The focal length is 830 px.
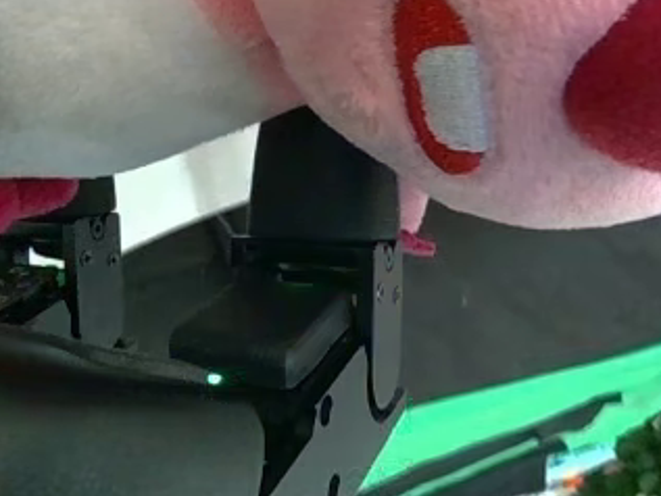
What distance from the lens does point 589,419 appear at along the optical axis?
1.06 meters

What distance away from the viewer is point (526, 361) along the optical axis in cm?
77.8

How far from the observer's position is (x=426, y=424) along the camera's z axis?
753mm

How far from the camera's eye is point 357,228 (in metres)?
0.14

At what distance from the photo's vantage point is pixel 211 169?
43.0cm

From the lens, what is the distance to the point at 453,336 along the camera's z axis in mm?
759

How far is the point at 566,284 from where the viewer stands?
811 mm

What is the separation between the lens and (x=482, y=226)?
80.2 centimetres
